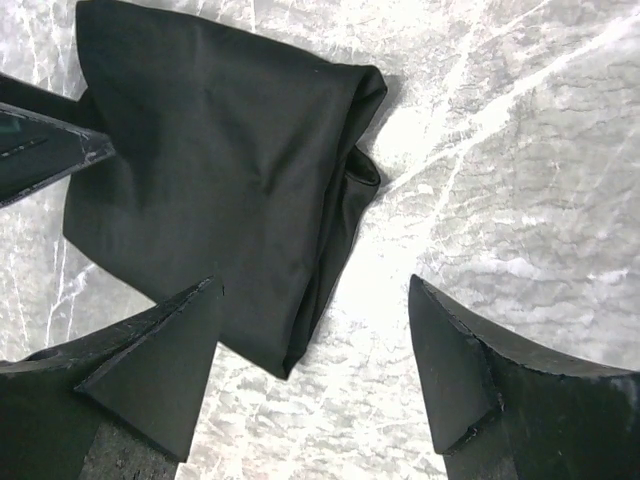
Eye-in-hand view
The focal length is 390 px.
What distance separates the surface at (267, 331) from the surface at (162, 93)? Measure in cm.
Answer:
17.8 cm
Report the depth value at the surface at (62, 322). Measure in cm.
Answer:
40.0 cm
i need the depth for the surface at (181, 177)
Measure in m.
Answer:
0.272 m
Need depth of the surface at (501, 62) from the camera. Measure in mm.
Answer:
203 mm
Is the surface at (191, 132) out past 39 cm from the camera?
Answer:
no
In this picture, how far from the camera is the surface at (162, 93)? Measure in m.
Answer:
0.271 m
